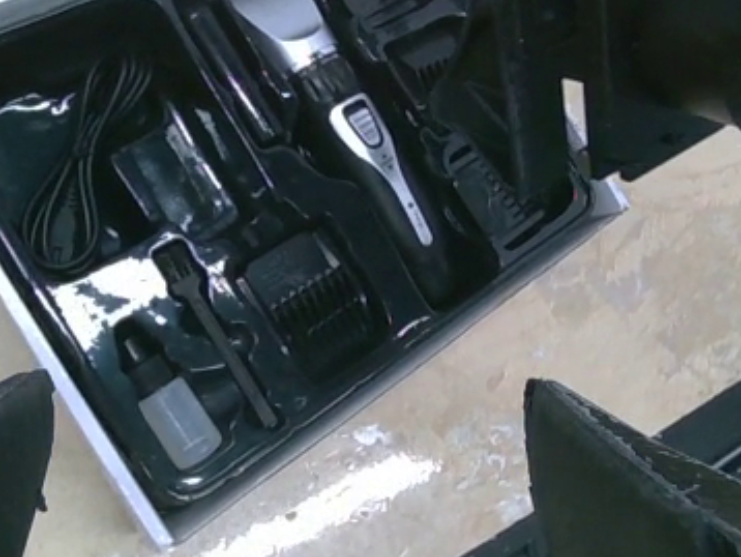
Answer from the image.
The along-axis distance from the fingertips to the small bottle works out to 7.8 cm.
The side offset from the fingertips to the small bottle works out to 4.9 cm to the left.
